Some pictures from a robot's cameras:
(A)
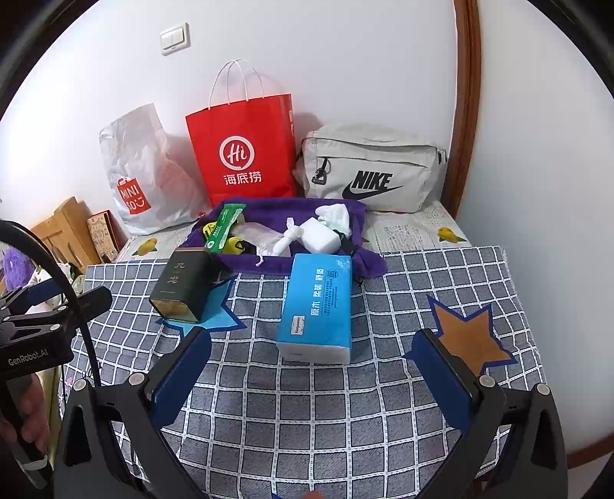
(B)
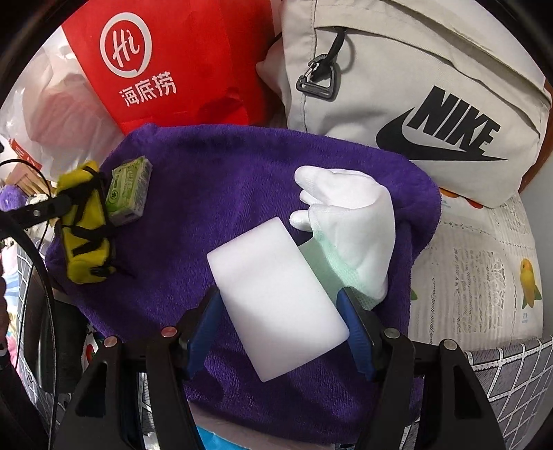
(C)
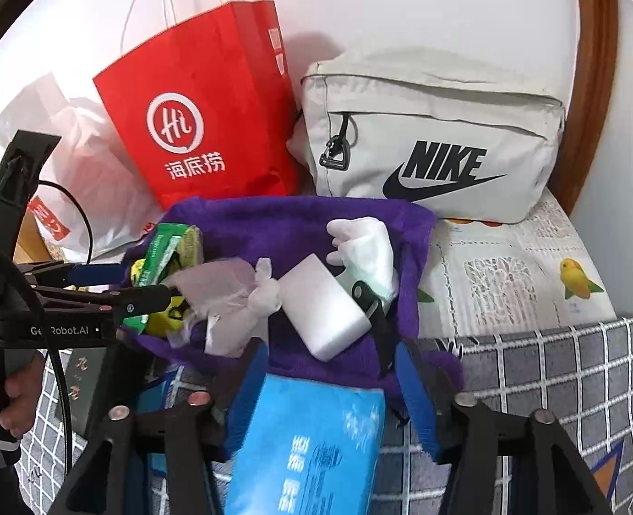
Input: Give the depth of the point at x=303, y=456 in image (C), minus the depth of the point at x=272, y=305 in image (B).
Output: 0.035 m
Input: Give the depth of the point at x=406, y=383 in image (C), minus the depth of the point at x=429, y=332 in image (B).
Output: -0.029 m
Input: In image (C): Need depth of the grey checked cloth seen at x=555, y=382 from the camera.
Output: 0.162 m
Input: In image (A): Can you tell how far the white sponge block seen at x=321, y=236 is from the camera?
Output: 0.421 m
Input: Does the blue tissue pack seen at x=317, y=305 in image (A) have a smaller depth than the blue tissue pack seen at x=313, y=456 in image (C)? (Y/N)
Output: N
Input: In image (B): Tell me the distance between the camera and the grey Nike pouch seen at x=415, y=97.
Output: 0.109 m
